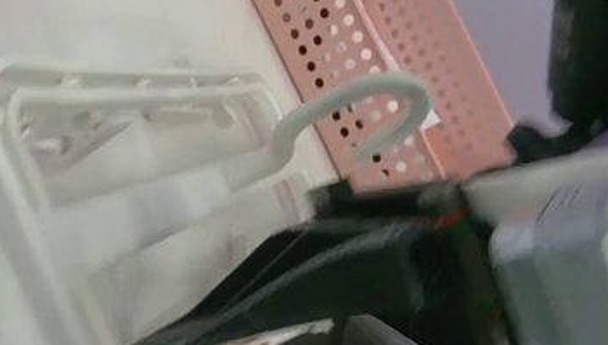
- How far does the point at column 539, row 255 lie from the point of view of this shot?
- around 16.9 centimeters
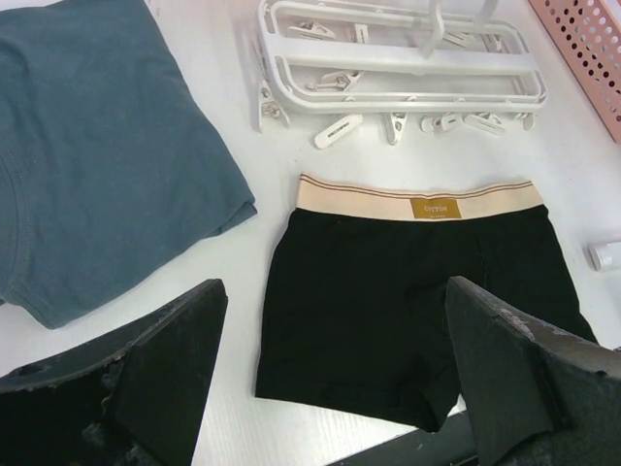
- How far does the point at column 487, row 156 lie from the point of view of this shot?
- around 47.8 centimeters
